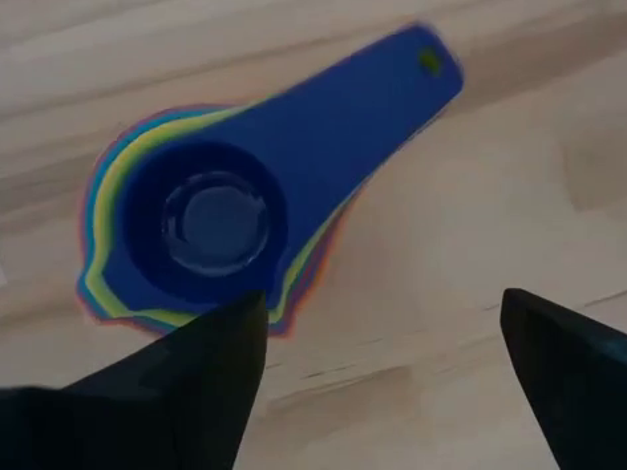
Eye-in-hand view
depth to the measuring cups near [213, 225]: 5.6 inches
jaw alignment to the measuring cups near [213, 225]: 2.2 inches to the left / 0.4 inches up
